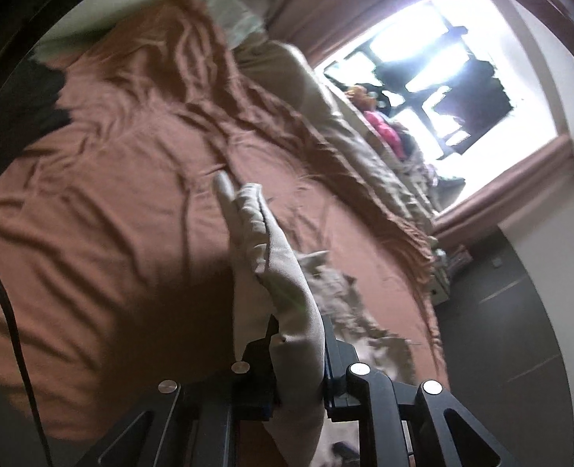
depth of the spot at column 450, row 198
1898 millimetres
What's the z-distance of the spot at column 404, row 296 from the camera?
798 millimetres
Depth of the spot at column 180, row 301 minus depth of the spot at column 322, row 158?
-552 millimetres
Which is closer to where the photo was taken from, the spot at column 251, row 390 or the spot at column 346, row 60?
the spot at column 251, row 390
